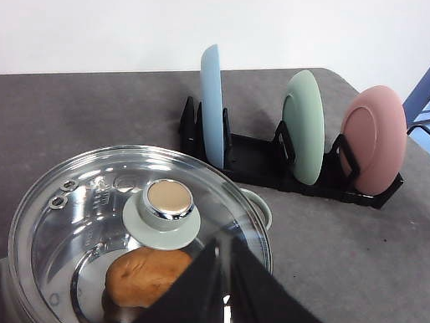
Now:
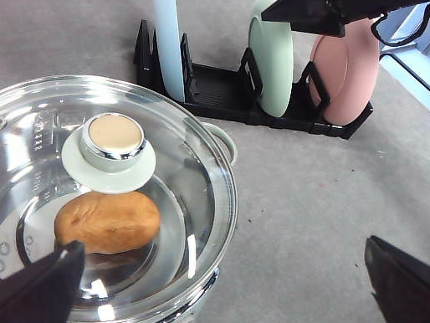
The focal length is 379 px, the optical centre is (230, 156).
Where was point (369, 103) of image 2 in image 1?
[399, 174]
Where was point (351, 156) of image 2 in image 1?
[383, 226]
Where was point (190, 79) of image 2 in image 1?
[229, 148]
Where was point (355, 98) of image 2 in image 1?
[386, 169]
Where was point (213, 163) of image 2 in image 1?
[250, 227]
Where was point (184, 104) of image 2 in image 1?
[224, 171]
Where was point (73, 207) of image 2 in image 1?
[124, 262]
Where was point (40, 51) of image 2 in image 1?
[99, 121]
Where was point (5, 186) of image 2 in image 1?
[65, 240]
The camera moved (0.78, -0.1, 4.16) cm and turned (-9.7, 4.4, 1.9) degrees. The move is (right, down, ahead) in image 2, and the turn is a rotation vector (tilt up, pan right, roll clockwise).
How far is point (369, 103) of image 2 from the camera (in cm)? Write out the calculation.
Same point in image 1: (399, 174)
Lens distortion: small
With the camera's turn undone = (399, 174) rotated by (9.7, -4.4, -1.9) degrees = (366, 105)
Parallax in x = 366 − 369 = -3 px, too small to triangulate
Depth by eye ≈ 66.9 cm
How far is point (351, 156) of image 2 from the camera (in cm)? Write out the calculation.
Same point in image 1: (383, 226)
Lens distortion: small
With the camera's turn undone = (383, 226) rotated by (9.7, -4.4, -1.9) degrees = (349, 156)
Parallax in x = 349 − 351 = -2 px, too small to triangulate
Depth by eye ≈ 69.3 cm
